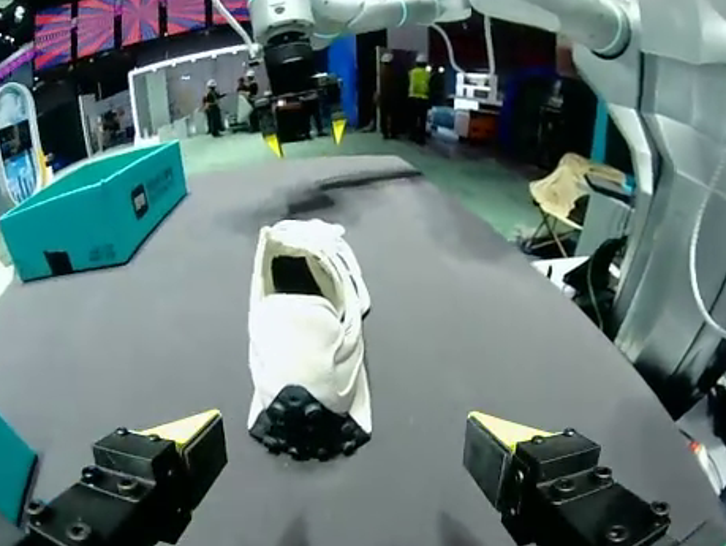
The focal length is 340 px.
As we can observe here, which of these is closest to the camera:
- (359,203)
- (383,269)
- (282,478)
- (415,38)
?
(282,478)

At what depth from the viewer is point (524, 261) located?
1.507 feet

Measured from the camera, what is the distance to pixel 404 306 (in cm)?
36.6

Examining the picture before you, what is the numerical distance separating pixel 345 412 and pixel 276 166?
86.3cm

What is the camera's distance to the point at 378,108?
17.469 ft

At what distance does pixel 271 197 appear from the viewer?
69.1cm

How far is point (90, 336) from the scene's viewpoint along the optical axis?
0.303m

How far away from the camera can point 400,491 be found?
18.7 centimetres

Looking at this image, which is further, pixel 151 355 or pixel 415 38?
pixel 415 38

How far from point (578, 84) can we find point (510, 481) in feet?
16.563

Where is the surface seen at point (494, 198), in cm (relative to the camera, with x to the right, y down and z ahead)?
(132.3, -76.8, 316.2)

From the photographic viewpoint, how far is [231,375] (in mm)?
274

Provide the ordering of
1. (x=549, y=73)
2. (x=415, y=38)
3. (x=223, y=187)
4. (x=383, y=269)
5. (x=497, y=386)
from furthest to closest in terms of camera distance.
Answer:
(x=415, y=38), (x=549, y=73), (x=223, y=187), (x=383, y=269), (x=497, y=386)

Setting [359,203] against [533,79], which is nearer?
[359,203]

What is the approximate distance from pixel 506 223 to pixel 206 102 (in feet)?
17.527

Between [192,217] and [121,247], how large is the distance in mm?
188

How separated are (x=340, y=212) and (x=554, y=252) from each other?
2.121 metres

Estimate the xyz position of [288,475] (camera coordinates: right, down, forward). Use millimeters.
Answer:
(-51, 138, 196)

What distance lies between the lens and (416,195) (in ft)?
2.299

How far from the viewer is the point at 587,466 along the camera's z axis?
0.192ft

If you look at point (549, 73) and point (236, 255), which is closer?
point (236, 255)

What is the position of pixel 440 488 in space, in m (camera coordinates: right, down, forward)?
(0.053, 0.144, 0.188)

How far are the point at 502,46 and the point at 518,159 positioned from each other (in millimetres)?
2063
